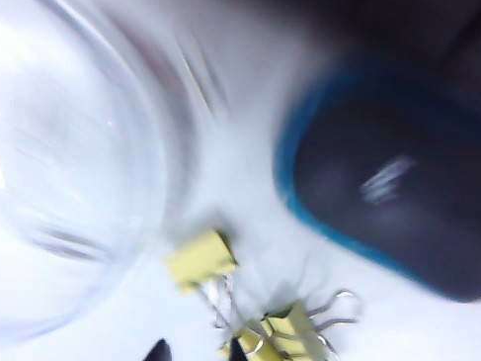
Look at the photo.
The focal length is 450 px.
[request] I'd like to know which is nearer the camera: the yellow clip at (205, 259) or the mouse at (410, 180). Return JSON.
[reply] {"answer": "mouse"}
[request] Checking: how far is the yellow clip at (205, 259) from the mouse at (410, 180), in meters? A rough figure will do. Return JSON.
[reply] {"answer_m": 0.08}
